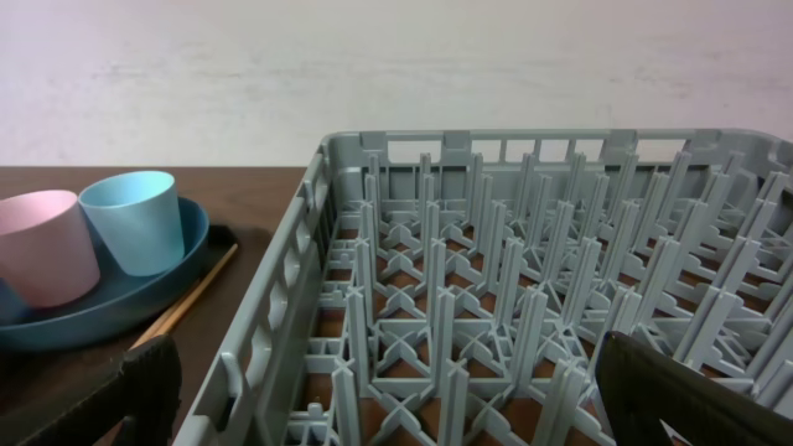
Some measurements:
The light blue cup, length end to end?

Around 9.9 centimeters.

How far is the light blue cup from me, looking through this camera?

Around 33.6 centimeters.

